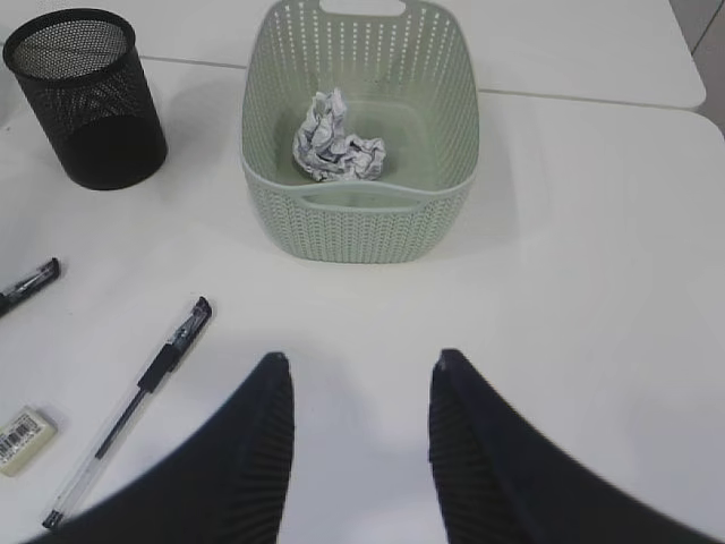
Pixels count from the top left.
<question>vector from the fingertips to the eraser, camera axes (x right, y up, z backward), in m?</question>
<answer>-0.186, -0.078, -0.188</answer>
